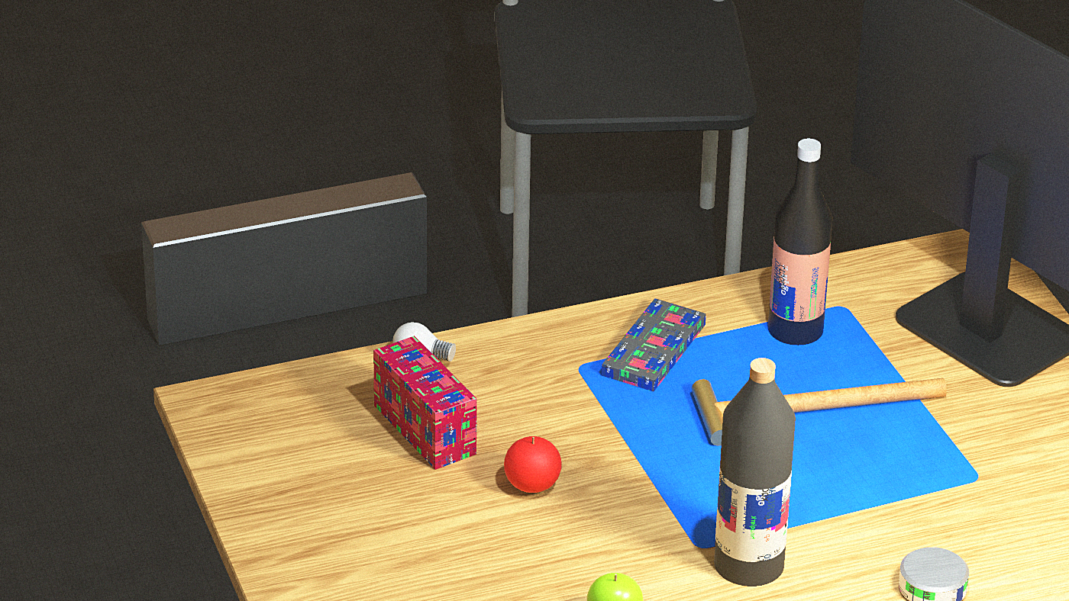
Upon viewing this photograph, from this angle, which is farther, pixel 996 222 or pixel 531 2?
pixel 531 2

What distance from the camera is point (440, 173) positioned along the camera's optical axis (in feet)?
21.897

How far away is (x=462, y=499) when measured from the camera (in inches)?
174.42

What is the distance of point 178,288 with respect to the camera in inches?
242.21

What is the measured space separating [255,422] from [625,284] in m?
1.924

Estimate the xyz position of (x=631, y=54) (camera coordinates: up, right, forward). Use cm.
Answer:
(43.8, 17.3, 616.8)

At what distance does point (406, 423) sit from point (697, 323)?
0.454m

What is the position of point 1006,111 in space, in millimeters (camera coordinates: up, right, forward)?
(247, 617, 4536)

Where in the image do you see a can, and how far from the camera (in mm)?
(933, 575), 4271 mm

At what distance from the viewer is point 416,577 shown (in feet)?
14.124

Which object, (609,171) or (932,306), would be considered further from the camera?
(609,171)

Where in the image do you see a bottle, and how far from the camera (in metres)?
(801, 255), 4.617 metres

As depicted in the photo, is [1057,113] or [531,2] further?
[531,2]

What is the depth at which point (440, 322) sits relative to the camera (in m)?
6.284

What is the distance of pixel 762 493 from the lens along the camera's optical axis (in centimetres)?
421.4

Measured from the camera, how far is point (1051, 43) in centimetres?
709.2

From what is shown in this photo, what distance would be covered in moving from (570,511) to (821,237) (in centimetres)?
52.5

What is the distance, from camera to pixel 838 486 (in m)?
4.461

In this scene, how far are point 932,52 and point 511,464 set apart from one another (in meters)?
0.797
